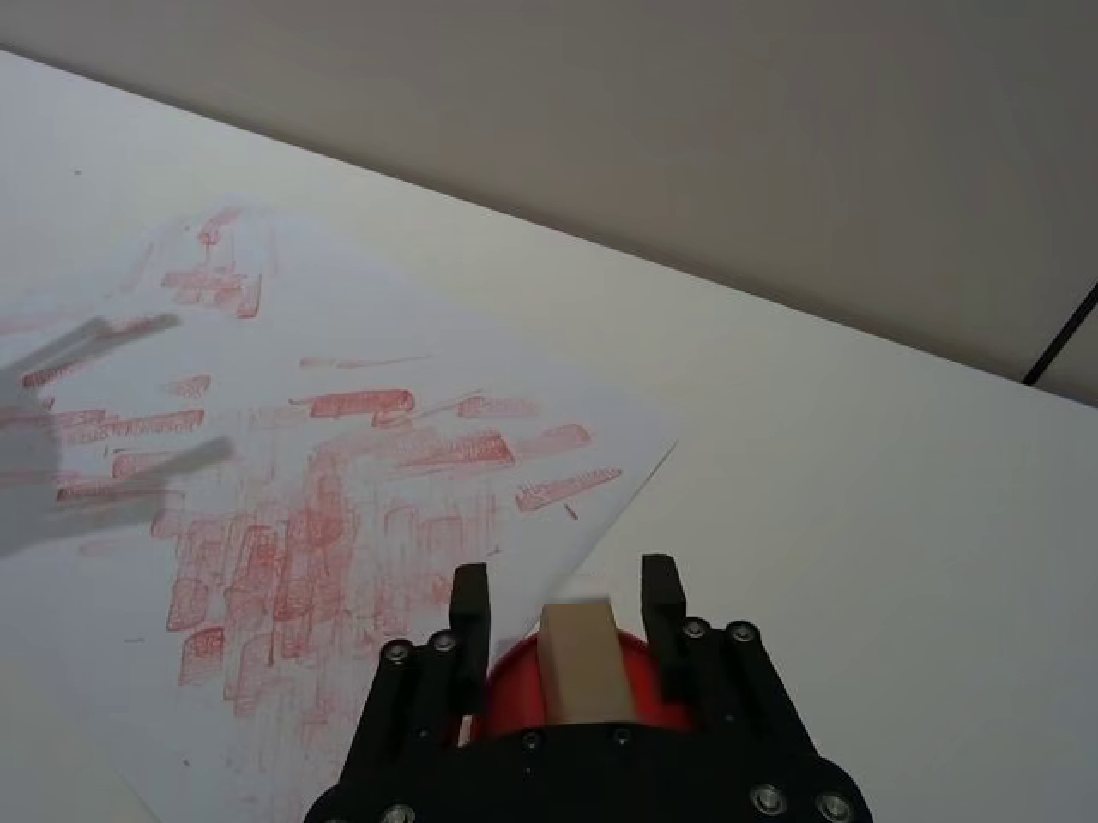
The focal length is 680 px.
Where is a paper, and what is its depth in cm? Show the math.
Pixel: (321, 436)
Edges: (51, 676), (444, 300)
Span in the image = sqrt((444 - 51)^2 + (676 - 300)^2) = 544 px
Physical span ≈ 20.3 cm
Distance = focal length * physical span / span in the image = 680 * 20.3 / 544 = 25.4 cm
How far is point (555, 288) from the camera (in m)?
0.324
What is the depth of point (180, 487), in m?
0.252
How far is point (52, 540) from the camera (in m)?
0.237
